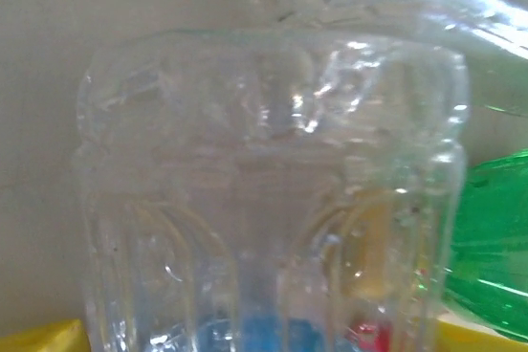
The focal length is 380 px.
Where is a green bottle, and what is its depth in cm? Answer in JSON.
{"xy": [495, 277], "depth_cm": 10.2}
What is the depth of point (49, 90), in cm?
8.0
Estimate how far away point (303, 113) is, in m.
0.09
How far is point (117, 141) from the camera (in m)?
0.08
